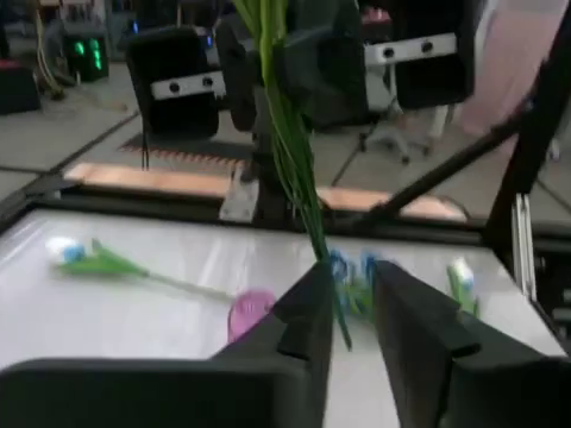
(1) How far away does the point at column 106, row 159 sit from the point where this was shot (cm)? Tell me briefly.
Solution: Somewhere near 276 cm.
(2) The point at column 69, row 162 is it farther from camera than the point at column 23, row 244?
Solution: Yes
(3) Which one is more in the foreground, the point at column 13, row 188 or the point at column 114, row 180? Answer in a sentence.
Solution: Pretty sure it's the point at column 114, row 180.
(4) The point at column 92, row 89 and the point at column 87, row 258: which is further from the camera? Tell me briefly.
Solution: Farther: the point at column 92, row 89
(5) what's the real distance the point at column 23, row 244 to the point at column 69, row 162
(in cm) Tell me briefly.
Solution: Close to 245 cm.
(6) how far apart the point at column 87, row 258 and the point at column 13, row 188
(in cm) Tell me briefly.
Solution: Looks like 228 cm.
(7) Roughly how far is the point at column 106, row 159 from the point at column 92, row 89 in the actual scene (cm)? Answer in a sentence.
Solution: I'd say 188 cm.
